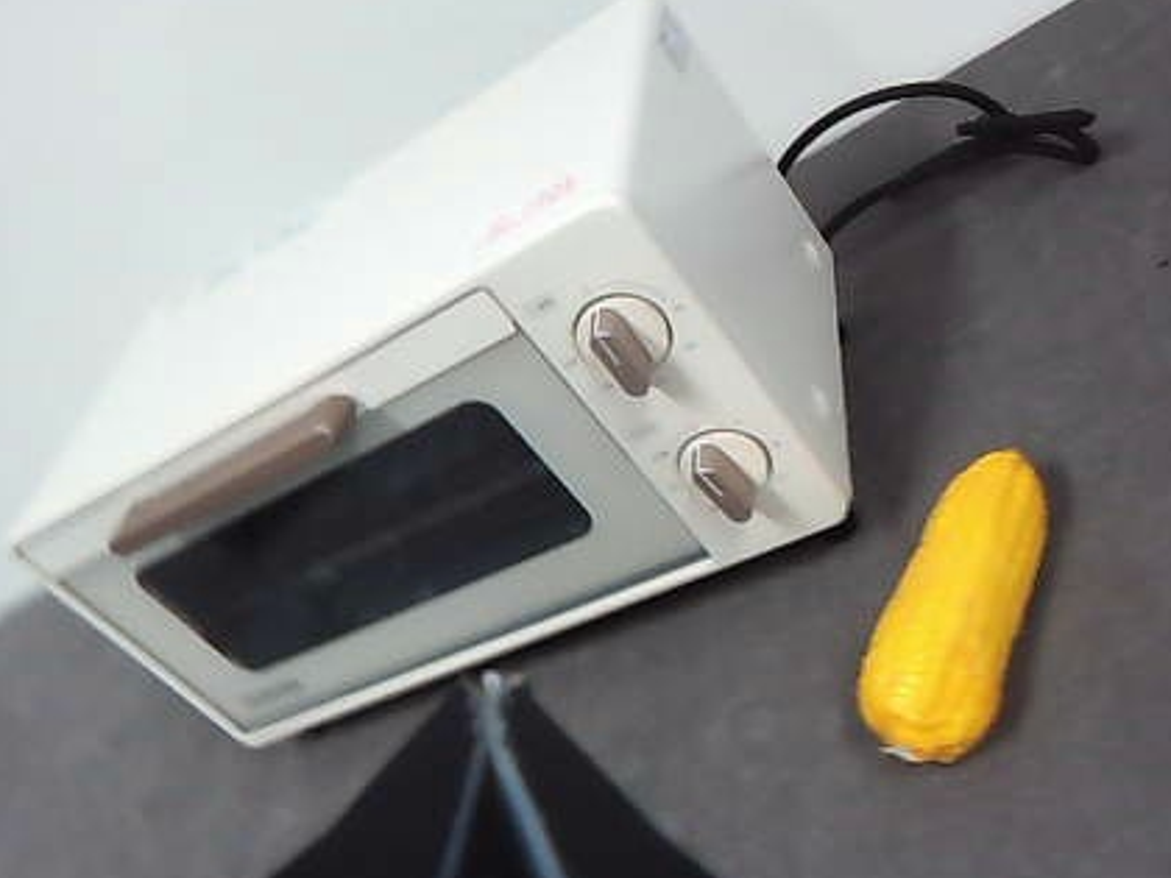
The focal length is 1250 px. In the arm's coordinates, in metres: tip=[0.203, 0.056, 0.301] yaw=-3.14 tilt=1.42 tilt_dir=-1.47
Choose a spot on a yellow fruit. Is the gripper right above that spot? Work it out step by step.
Yellow fruit: pixel (960, 609)
Going straight down, the gripper lands: below the picture
Offset right in the picture ≈ 0.039 m
Offset up in the picture ≈ 0.248 m
Picture right, in the arm's axes = (cos(yaw), sin(yaw)) = (cos(-3.14), sin(-3.14)) = (-1.000, -0.002)
Picture up, in the arm's axes = (-sin(yaw), cos(yaw)) = (0.002, -1.000)
Move = offset right × picture right + offset up × picture up = 0.039 × (-1.000, -0.002) + 0.248 × (0.002, -1.000) = (-0.039, -0.248) m
Target = tip + move = (0.203, 0.056) + (-0.039, -0.248) = (0.164, -0.192) m
Distance to move = √((-0.039)² + (-0.248)²) = 0.251 m
Lined up (within 0.02 m)? 0.251 ≥ 0.02, so no
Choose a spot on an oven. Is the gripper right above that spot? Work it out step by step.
Oven: pixel (422, 416)
Going straight down, the gripper lands: below the picture
Offset right in the picture ≈ -0.111 m
Offset up in the picture ≈ 0.350 m
Picture right, in the arm's axes = (cos(yaw), sin(yaw)) = (cos(-3.14), sin(-3.14)) = (-1.000, -0.002)
Picture up, in the arm's axes = (-sin(yaw), cos(yaw)) = (0.002, -1.000)
Move = offset right × picture right + offset up × picture up = -0.111 × (-1.000, -0.002) + 0.350 × (0.002, -1.000) = (0.112, -0.350) m
Target = tip + move = (0.203, 0.056) + (0.112, -0.350) = (0.315, -0.294) m
Distance to move = √(0.112² + (-0.350)²) = 0.367 m
Lined up (within 0.02 m)? 0.367 ≥ 0.02, so no
